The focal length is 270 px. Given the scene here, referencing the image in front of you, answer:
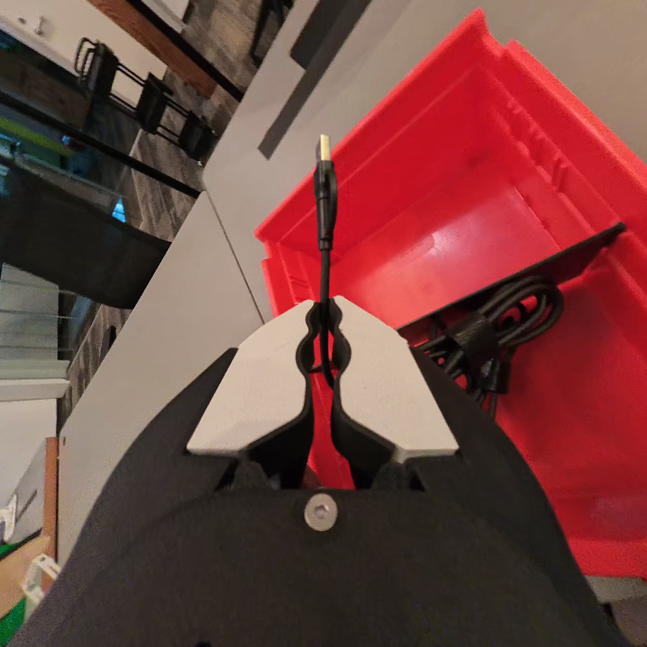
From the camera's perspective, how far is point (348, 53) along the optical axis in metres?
0.35

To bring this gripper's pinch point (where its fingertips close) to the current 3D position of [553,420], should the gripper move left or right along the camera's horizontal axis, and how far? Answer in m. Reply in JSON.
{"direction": "right", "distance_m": 0.159}

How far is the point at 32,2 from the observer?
2.28m

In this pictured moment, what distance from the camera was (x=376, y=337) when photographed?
0.323 ft

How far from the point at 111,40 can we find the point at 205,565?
425.1 centimetres

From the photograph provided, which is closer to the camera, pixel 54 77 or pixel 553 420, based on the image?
pixel 553 420

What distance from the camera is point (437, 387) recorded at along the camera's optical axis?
7.9cm

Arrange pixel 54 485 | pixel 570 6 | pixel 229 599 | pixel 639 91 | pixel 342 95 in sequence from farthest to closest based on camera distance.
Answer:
pixel 54 485, pixel 342 95, pixel 570 6, pixel 639 91, pixel 229 599

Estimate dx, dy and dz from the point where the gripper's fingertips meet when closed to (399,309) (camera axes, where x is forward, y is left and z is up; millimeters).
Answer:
(125, -74, 3)

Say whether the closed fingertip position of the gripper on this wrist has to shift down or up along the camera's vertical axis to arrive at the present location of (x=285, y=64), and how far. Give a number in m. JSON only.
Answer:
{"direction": "up", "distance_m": 0.410}

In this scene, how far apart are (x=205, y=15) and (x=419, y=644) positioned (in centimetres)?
384.9

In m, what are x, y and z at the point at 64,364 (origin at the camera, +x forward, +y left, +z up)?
(3.979, 3.796, -0.605)

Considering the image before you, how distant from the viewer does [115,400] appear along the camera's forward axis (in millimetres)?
759

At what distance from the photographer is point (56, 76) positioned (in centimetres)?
341.2

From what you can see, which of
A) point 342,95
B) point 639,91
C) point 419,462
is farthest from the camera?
point 342,95

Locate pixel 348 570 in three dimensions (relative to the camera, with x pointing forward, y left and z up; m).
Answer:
(0.042, -0.004, -0.038)

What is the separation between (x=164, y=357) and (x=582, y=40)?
2.404ft

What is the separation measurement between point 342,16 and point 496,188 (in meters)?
0.36

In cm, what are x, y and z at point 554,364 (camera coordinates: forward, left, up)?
(19.2, -16.3, -2.9)

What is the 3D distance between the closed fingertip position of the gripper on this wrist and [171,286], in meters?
0.59

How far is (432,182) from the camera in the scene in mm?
250

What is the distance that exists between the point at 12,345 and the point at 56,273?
4.29m

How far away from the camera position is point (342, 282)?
314 mm

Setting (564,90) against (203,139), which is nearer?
(564,90)

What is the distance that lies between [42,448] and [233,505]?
5.239 ft

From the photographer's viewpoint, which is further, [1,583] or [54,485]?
[54,485]

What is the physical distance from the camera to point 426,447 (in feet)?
0.21
